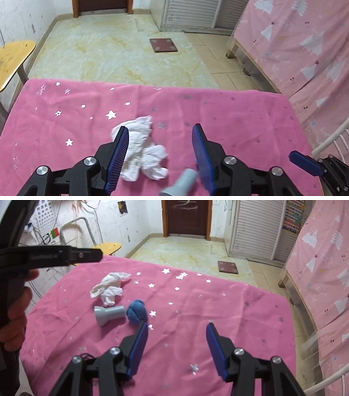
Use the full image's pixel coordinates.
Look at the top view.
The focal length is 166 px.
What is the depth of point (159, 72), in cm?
146.0
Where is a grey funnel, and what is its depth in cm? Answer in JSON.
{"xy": [180, 188], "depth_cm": 15.7}
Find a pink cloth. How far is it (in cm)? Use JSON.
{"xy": [64, 156], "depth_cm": 17.9}
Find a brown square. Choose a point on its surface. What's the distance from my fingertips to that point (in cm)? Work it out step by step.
Where the fingertips would meet: at (159, 132), depth ≈ 13.1 cm
Brown square: at (164, 45), depth ≈ 177.5 cm
Ahead = object depth - fingertip depth = 177.5 - 13.1 = 164.4 cm
Right of the fingertips ≈ 5.2 cm
Down from the fingertips ≈ -51.9 cm
Total distance = sqrt(ahead^2 + right^2 + down^2) = sqrt(164.4^2 + 5.2^2 + (-51.9)^2) = 172.5 cm
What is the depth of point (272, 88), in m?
1.303
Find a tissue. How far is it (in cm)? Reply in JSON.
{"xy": [144, 152], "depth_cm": 18.8}
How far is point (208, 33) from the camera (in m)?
2.141
